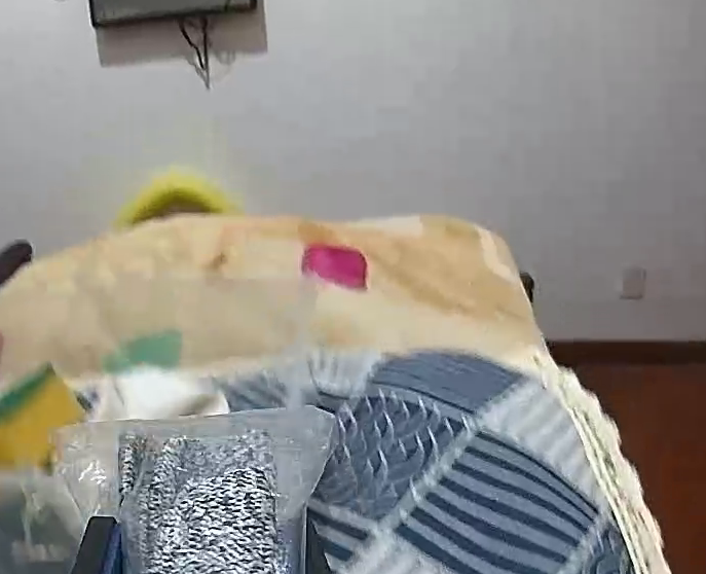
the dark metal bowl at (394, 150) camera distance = Can't see any dark metal bowl
the bed at (470, 486) z distance from camera = 25.9 centimetres
